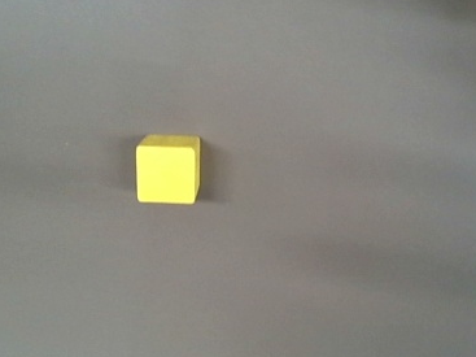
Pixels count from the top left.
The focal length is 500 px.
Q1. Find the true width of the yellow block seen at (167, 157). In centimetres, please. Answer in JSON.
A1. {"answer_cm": 5.3}

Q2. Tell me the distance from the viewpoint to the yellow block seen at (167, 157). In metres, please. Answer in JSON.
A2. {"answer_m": 0.421}

